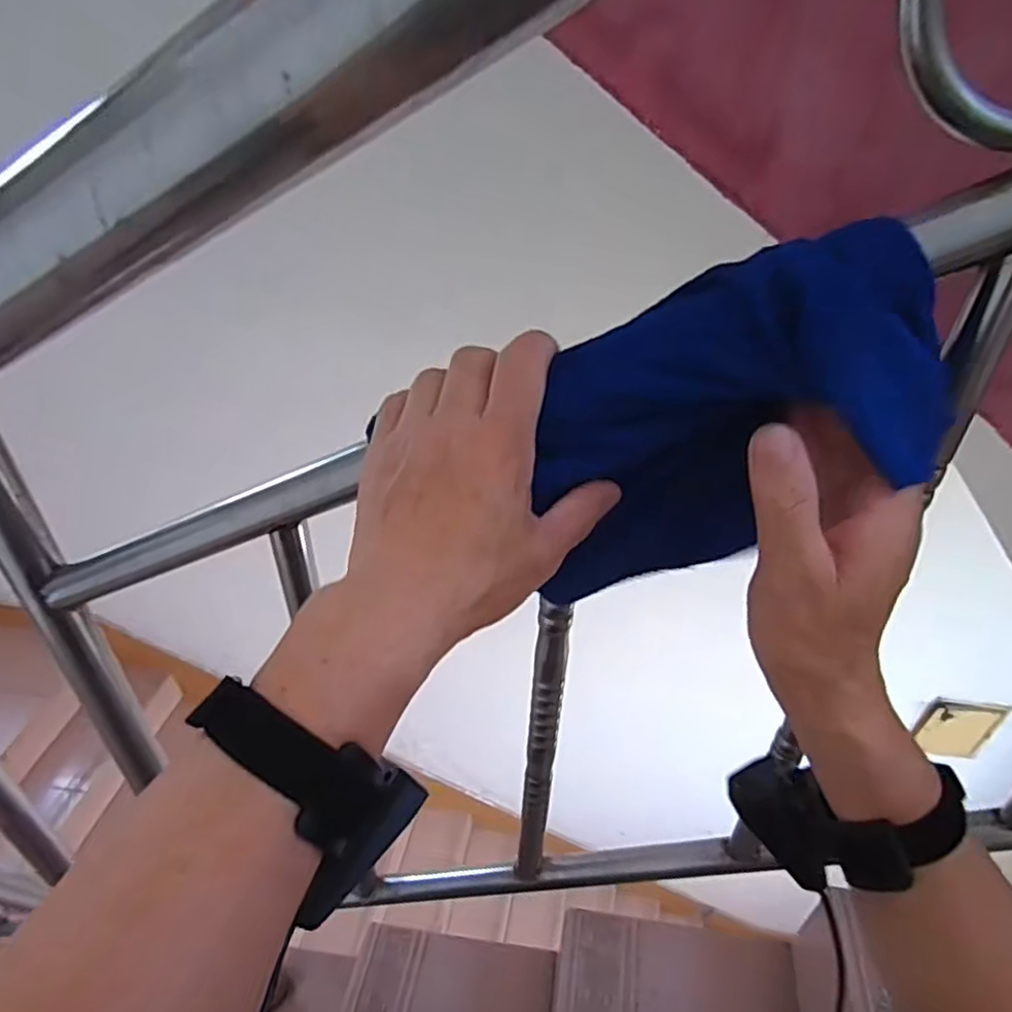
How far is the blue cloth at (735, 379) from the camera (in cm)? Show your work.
Opposite edges: (533, 484), (938, 331)
True span ≈ 20.3 cm
Span in pixels = √((938 − 533)² + (484 − 331)²) = 433 px
Focal length ≈ 670 px
Distance from the camera = focal length × true span ÷ span in pixels = 670 × 20.3 ÷ 433 = 31.4 cm
